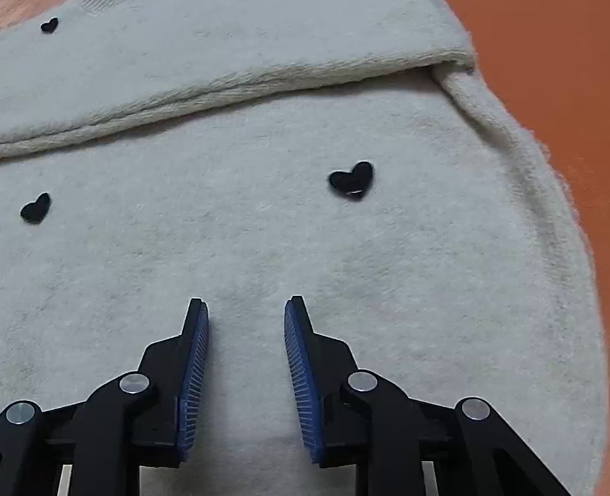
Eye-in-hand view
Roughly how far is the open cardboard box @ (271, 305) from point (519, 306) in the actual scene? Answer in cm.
not in frame

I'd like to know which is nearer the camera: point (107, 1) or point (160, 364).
point (160, 364)

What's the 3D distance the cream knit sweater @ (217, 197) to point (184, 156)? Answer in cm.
3.3 centimetres

